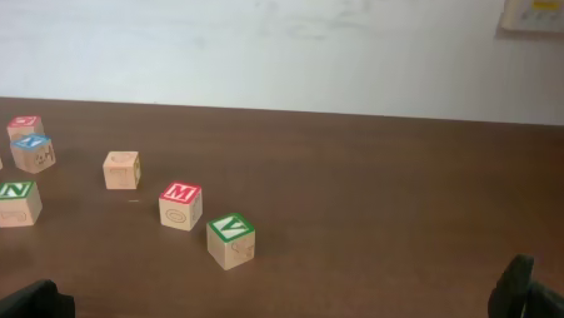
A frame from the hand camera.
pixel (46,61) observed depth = 58.3 centimetres
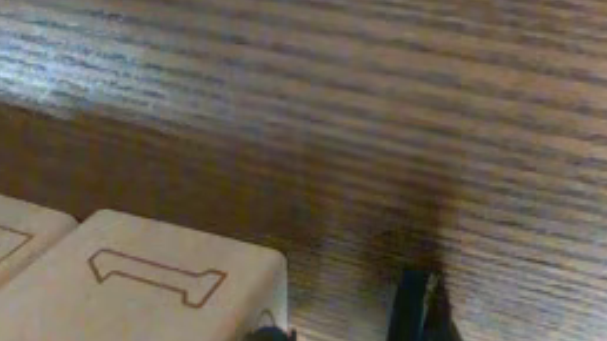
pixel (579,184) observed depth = 8.4 centimetres
